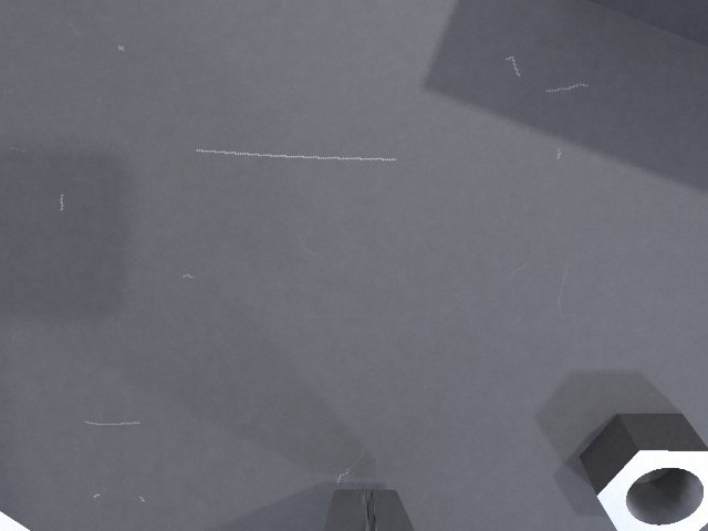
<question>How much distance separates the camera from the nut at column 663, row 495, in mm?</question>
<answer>156</answer>
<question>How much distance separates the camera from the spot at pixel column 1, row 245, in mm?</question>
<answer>140</answer>
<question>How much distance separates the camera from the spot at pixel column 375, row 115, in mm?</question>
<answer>127</answer>
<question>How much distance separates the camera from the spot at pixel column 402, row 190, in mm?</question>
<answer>133</answer>
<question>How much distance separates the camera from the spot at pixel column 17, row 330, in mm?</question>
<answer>148</answer>
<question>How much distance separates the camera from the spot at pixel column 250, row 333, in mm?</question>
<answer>147</answer>
